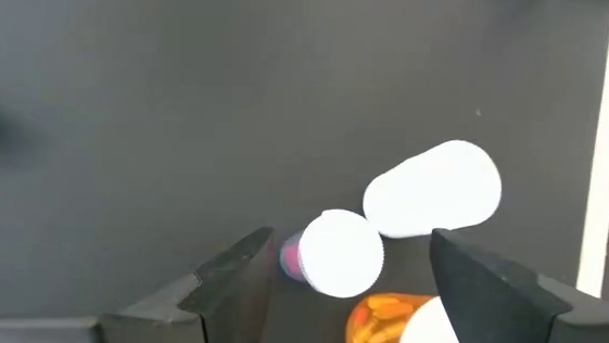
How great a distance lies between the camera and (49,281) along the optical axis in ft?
0.473

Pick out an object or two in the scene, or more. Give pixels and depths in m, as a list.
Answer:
- pink bottle (339, 252): 0.109 m

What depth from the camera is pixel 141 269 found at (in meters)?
0.152

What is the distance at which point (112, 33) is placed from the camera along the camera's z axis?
173 mm

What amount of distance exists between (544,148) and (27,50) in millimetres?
281

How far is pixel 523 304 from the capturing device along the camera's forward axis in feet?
0.200

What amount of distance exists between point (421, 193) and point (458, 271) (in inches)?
1.93

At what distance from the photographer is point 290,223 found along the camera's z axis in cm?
16.9

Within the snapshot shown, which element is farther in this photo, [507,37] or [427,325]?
[507,37]

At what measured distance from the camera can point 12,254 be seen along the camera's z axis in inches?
5.66

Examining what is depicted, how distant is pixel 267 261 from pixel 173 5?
152mm

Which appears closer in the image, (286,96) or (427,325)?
(427,325)

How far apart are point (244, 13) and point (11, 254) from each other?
0.152 metres

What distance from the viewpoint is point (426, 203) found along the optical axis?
0.128 meters

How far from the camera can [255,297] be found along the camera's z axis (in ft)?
0.277

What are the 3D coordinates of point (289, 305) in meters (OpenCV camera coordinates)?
(-0.007, 0.062, 0.160)

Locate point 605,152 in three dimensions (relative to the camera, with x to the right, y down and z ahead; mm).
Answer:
(199, -13, 221)
